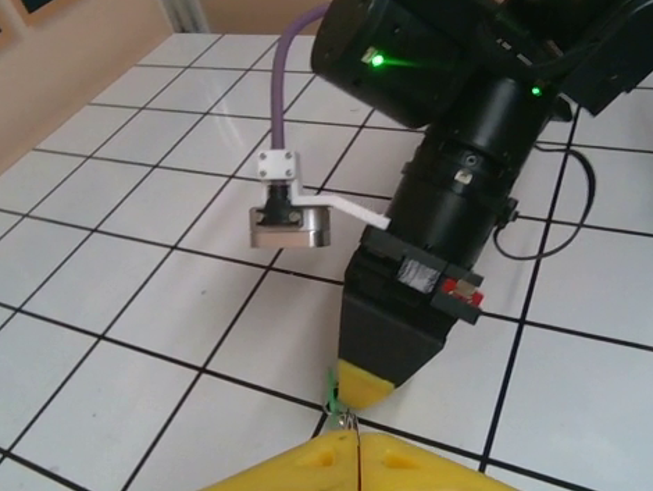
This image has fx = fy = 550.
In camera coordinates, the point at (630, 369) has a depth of 320 mm.
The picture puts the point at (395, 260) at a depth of 273 mm.
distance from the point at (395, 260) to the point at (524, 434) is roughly 132 mm
